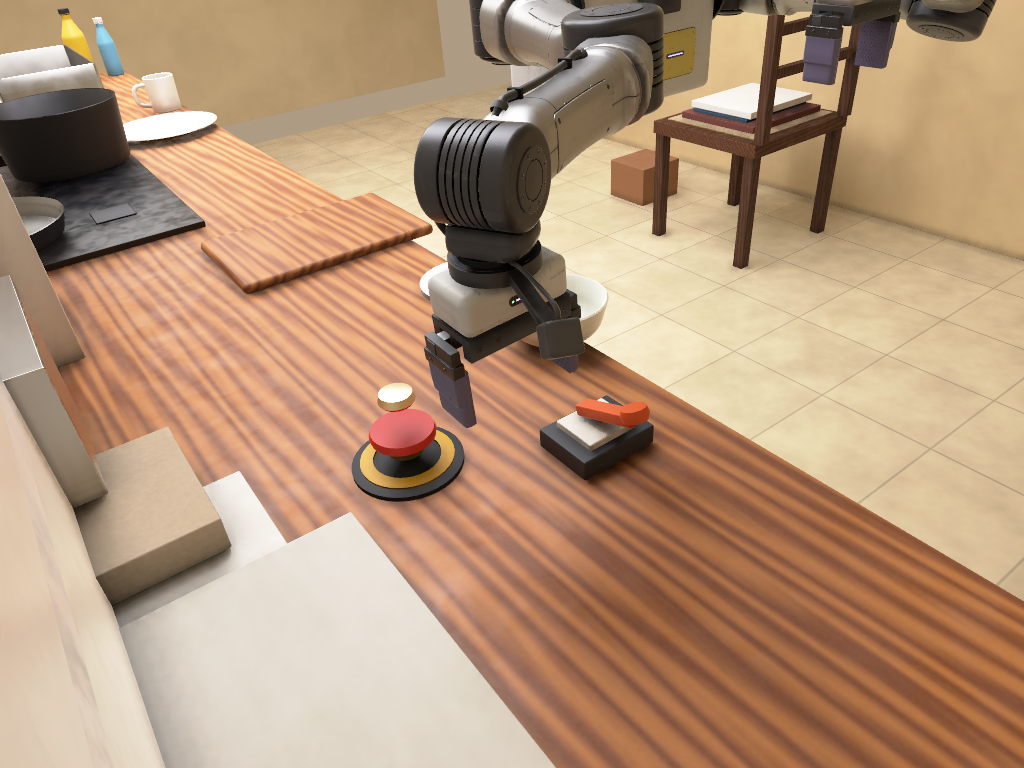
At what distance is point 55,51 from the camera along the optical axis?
7.747ft

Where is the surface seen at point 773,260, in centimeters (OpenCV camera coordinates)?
(107.4, -50.7, 304.6)

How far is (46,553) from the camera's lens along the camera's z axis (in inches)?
16.20

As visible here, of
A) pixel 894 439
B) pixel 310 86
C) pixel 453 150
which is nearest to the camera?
pixel 453 150

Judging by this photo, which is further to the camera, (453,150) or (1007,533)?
(1007,533)

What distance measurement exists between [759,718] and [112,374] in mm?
820

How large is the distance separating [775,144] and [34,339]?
2.694m

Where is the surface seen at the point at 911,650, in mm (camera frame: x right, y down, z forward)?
(285, 190, 530)

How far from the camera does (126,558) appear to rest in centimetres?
59.6

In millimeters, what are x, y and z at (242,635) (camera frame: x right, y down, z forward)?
(-205, 191, 564)

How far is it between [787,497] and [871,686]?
188mm

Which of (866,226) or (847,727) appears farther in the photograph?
(866,226)

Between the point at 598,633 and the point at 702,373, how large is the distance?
194.6 centimetres

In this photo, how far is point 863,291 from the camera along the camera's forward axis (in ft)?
9.129

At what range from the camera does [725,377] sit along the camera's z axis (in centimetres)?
238.4

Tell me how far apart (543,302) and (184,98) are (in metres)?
5.637

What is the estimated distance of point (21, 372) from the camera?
0.584 meters

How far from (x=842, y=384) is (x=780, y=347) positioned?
10.36 inches

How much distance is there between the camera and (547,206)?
371.2 centimetres

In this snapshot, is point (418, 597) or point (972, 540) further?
point (972, 540)

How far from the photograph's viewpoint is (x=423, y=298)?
1031 millimetres

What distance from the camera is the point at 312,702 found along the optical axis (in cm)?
51.3

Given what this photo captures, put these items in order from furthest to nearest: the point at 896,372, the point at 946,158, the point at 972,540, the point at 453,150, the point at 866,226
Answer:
the point at 866,226, the point at 946,158, the point at 896,372, the point at 972,540, the point at 453,150
